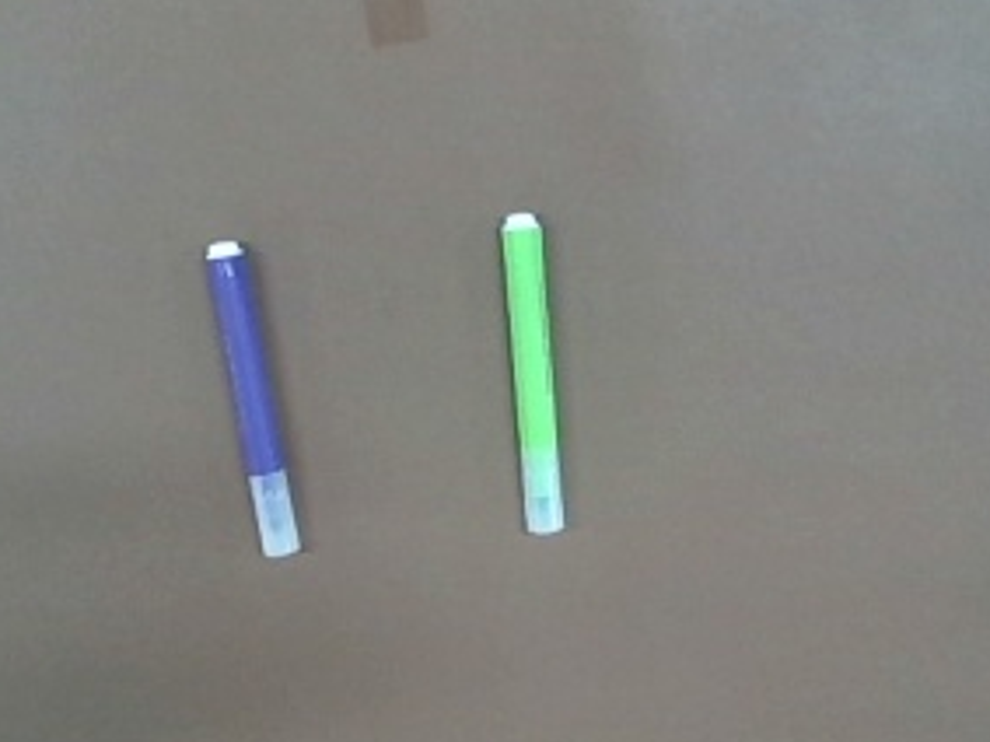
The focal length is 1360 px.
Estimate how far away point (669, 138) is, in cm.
55.4
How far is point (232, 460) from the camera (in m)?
0.57
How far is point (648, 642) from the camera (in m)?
0.58
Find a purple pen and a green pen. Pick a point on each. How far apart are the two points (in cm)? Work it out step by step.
Purple pen: pixel (253, 397), depth ≈ 56.6 cm
Green pen: pixel (533, 376), depth ≈ 56.1 cm
Offset across the image ≈ 11.7 cm
Depth offset = 56.6 − 56.1 = 0.5 cm
Straight-line distance = √(offset across the image² + depth offset²) = √(11.7² + 0.5²) = 11.7 cm
